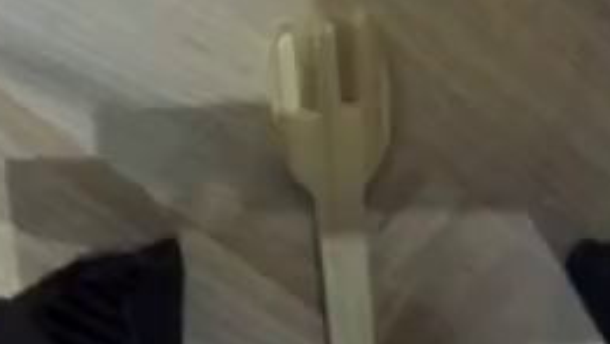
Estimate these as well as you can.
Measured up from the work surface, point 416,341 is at 0 mm.
